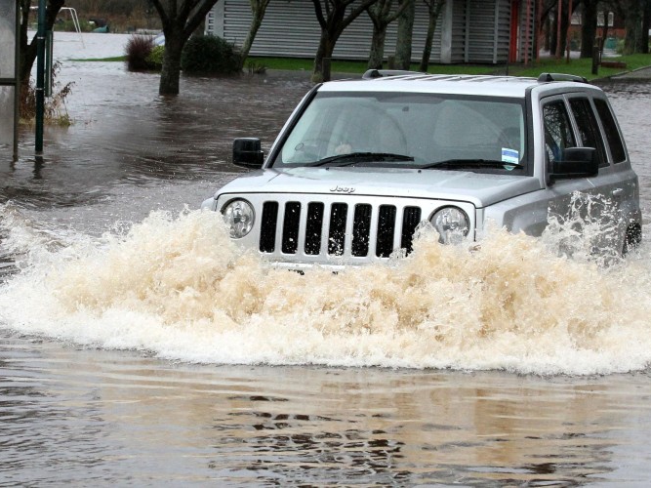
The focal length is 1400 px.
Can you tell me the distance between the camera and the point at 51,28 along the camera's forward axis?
2566 cm

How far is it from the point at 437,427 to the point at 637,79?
48.9 m

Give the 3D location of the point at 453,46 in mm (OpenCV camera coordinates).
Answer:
(5292, -8180, 58017)

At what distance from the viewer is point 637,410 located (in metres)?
6.81

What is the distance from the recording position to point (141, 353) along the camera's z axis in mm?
7965

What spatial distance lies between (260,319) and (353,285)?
576mm

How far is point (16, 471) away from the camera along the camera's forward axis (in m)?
5.49

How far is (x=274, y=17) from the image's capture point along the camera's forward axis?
59337 millimetres

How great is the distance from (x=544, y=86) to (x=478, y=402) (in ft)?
10.9

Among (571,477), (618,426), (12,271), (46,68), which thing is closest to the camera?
(571,477)

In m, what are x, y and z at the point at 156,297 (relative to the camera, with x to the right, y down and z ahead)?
(-1.04, 0.33, 8.61)

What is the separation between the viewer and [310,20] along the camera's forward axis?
59.2 metres

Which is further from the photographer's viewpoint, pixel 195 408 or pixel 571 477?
pixel 195 408

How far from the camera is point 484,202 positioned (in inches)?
316

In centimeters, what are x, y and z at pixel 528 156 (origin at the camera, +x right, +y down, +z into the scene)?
(129, -55, 889)

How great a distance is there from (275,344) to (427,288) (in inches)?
36.0

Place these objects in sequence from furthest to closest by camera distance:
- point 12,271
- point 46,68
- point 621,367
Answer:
point 46,68
point 12,271
point 621,367

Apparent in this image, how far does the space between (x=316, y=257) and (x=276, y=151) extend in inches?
55.1

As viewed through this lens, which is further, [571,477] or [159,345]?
[159,345]

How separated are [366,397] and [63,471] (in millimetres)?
1905

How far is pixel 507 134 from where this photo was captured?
29.7 ft

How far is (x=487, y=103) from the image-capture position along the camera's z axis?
9.26 m

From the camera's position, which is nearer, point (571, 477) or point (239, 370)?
point (571, 477)
